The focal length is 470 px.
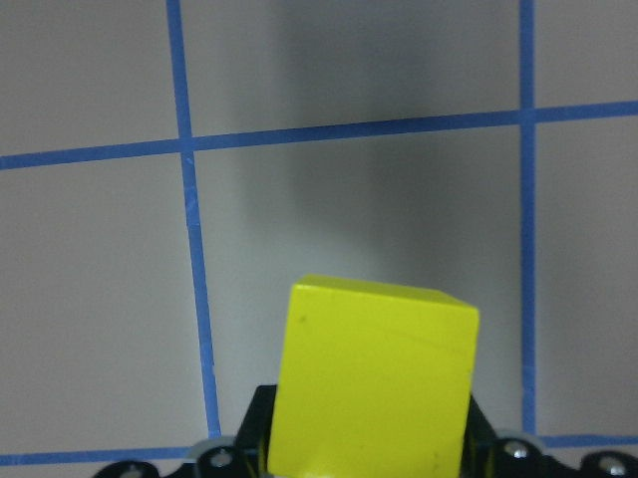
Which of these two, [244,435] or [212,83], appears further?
[212,83]

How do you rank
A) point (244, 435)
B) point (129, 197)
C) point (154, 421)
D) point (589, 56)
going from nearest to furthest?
point (244, 435) → point (589, 56) → point (129, 197) → point (154, 421)

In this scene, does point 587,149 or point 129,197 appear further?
point 129,197

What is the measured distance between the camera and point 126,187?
12.92 inches

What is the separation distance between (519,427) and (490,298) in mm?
100

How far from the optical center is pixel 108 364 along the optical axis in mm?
352

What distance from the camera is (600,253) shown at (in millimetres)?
313

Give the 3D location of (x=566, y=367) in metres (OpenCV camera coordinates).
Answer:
(0.169, 0.092, 0.328)

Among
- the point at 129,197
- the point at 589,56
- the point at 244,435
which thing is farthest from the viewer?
the point at 129,197

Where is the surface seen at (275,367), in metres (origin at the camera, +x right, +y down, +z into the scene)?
(-0.038, 0.096, 0.343)

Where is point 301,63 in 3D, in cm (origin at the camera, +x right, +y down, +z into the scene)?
(-1.7, -11.5, 30.7)

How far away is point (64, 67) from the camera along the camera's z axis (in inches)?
12.50

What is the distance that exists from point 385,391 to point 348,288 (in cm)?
3.0

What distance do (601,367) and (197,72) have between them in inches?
13.58

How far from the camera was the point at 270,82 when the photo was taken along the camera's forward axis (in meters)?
0.310

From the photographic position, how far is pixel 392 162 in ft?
1.028

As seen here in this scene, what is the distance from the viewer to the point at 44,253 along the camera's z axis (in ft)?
1.118

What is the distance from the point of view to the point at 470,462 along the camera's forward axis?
4.90 inches

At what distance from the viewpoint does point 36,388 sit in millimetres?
360

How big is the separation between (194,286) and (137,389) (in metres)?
0.096

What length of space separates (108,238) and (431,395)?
282 millimetres

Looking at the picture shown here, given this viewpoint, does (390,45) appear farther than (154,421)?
No

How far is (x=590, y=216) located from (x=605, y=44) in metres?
0.109
